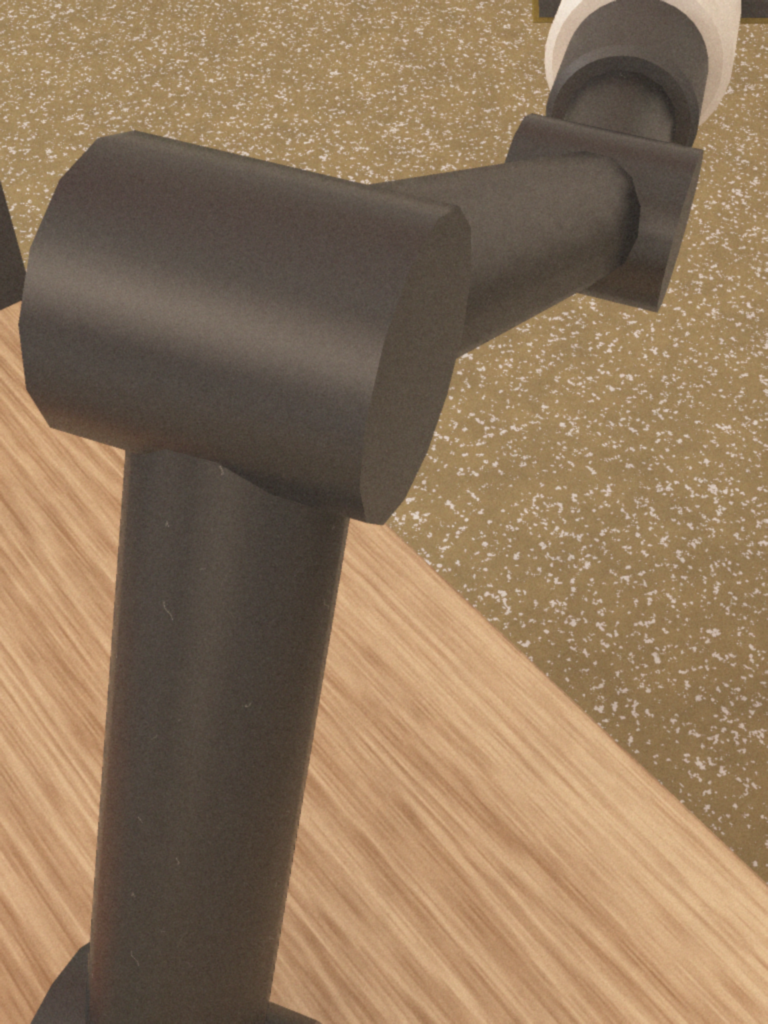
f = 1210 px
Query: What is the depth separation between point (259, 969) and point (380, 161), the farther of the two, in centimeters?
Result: 159.3 centimeters
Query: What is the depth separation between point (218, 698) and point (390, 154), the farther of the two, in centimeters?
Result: 164.9 centimeters
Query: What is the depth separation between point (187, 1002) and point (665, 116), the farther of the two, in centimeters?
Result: 19.3 centimeters
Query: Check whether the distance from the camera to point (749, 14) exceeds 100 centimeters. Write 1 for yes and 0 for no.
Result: 0
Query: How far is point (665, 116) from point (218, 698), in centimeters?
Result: 32.5 centimeters
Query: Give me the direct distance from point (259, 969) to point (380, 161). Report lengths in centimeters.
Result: 171.9 centimeters
